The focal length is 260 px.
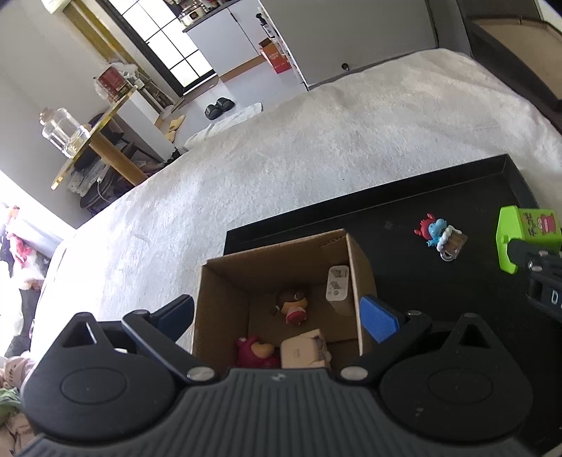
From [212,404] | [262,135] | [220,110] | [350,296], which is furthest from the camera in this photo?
[220,110]

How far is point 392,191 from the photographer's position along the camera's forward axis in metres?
0.285

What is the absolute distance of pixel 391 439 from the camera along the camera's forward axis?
3.7 cm

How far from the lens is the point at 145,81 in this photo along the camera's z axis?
7.471 feet

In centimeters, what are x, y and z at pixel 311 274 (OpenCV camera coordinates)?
(3.5, 3.9, 26.2)

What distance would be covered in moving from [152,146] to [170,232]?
1.327 meters

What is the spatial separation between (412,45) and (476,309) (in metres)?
1.574

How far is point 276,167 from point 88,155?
1472 millimetres

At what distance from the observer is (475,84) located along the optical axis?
12.45 inches

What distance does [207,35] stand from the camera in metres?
1.801

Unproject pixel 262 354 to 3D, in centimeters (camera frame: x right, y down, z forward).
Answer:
(-1.5, 11.8, 24.1)

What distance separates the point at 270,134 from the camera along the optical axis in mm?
526

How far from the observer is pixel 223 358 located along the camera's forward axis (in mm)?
239

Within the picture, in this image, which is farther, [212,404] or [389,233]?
[389,233]

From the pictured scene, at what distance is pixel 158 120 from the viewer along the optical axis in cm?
242.3

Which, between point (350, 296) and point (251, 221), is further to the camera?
point (251, 221)

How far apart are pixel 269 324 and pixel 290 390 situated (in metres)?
0.236

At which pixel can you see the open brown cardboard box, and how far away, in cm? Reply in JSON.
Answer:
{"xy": [225, 292], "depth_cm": 27.4}
